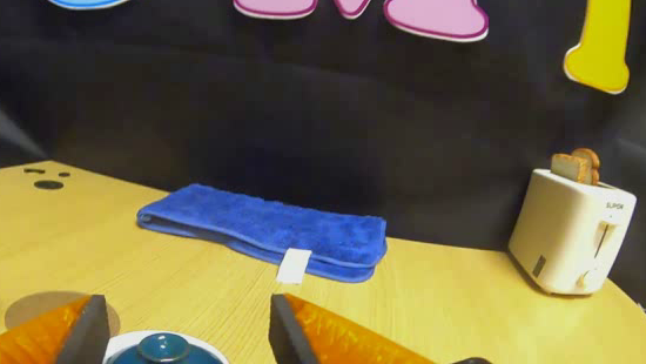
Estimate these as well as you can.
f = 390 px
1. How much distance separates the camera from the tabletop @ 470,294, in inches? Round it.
18
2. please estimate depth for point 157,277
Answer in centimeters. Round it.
37
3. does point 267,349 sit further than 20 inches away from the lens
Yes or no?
no
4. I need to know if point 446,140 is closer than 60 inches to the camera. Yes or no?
yes
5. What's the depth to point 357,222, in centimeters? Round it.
61
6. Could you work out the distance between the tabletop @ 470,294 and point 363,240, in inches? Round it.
7
